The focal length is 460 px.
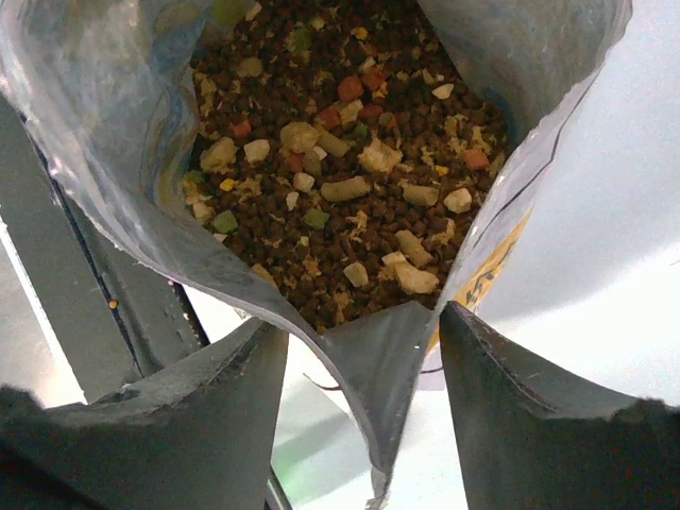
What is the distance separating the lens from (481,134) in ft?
0.831

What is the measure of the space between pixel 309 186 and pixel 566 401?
0.734ft

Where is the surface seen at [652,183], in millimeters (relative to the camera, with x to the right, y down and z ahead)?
(259, -59, 362)

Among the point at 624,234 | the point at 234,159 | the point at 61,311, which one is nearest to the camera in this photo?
the point at 234,159

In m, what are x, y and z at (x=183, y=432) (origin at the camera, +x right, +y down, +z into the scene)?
(-0.023, 0.026, 0.068)

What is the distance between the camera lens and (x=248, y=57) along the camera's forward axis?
280mm

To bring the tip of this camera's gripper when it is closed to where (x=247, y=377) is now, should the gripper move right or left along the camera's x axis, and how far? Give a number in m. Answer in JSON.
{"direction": "left", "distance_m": 0.028}

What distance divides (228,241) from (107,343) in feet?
0.732

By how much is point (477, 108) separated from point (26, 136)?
412mm

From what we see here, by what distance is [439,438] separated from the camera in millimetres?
382

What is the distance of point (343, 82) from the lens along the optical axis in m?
0.281

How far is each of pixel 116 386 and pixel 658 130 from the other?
515 mm

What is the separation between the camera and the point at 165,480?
63 mm

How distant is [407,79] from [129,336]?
0.325 meters

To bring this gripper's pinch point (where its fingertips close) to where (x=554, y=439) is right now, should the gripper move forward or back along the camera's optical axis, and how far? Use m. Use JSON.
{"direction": "back", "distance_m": 0.091}

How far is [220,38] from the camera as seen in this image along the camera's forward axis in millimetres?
273

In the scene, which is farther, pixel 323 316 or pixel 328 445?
pixel 328 445

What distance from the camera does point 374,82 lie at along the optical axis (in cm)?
28.1

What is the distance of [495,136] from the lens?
0.825 ft

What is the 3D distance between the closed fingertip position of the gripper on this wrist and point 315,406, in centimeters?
27.4

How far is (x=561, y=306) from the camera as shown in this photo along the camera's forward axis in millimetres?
370

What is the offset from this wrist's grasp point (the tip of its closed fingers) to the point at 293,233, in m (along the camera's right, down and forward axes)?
(-0.033, -0.031, 0.116)

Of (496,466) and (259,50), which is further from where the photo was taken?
(259,50)

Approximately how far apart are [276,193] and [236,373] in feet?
0.622

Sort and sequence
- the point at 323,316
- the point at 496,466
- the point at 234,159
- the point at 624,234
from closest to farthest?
the point at 496,466, the point at 323,316, the point at 234,159, the point at 624,234

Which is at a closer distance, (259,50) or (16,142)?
(259,50)

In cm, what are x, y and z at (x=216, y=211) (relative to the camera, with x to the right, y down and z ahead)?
(-7.3, -2.6, 27.6)
